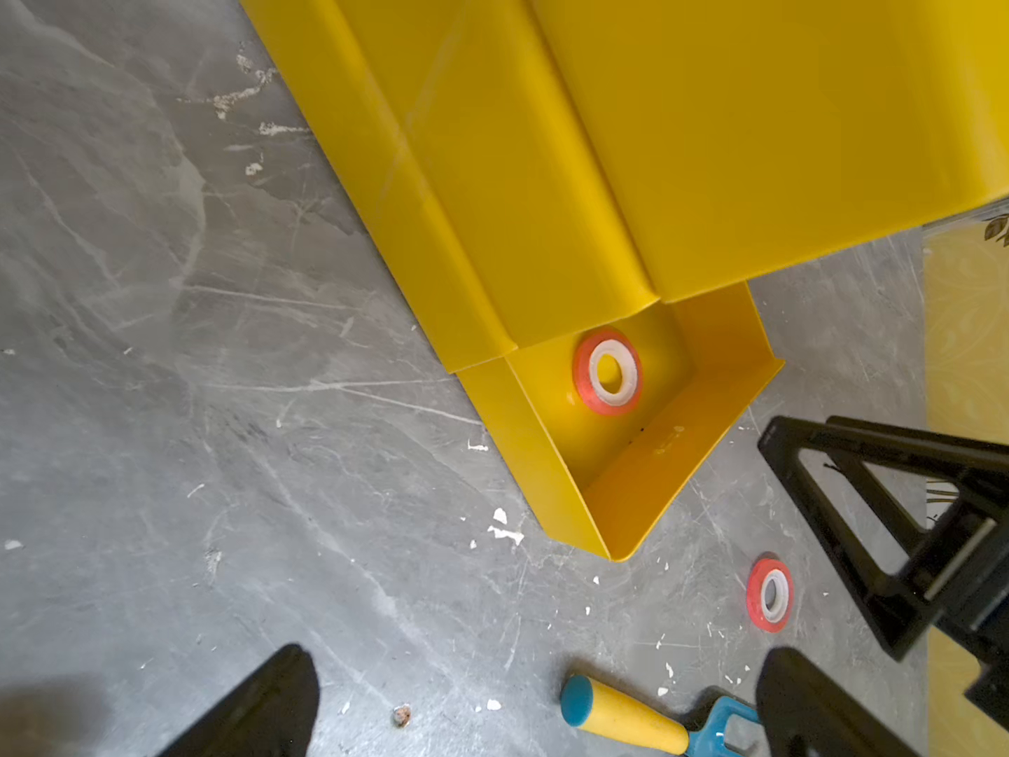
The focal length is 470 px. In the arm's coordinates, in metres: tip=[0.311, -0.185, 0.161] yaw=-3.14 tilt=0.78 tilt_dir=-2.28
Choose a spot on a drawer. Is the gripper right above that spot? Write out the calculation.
Drawer: pixel (669, 373)
Spot straight below the gripper: (355, 547)
Gap right in the picture: about 0.221 m
Gap up in the picture: about 0.098 m
Picture right, in the arm's axes = (cos(yaw), sin(yaw)) = (cos(-3.14), sin(-3.14)) = (-1.000, -0.002)
Picture up, in the arm's axes = (-sin(yaw), cos(yaw)) = (0.002, -1.000)
Move = gap right * picture right + gap up * picture up = 0.221 * (-1.000, -0.002) + 0.098 * (0.002, -1.000) = (-0.221, -0.098) m
Goal = tip + move = (0.311, -0.185) + (-0.221, -0.098) = (0.090, -0.283) m
Length of the move = sqrt((-0.221)^2 + (-0.098)^2) = 0.242 m
Lined up (within 0.02 m)? 0.242 >= 0.02, so no
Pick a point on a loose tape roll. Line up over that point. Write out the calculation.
Loose tape roll: pixel (757, 596)
Spot straight below the gripper: (355, 547)
Gap right in the picture: about 0.317 m
Gap up in the picture: about -0.068 m
Picture right, in the arm's axes = (cos(yaw), sin(yaw)) = (cos(-3.14), sin(-3.14)) = (-1.000, -0.002)
Picture up, in the arm's axes = (-sin(yaw), cos(yaw)) = (0.002, -1.000)
Move = gap right * picture right + gap up * picture up = 0.317 * (-1.000, -0.002) + (-0.068) * (0.002, -1.000) = (-0.317, 0.067) m
Goal = tip + move = (0.311, -0.185) + (-0.317, 0.067) = (-0.006, -0.118) m
Length of the move = sqrt((-0.317)^2 + 0.067^2) = 0.324 m
Lined up before the move (within 0.02 m)? 0.324 >= 0.02, so no
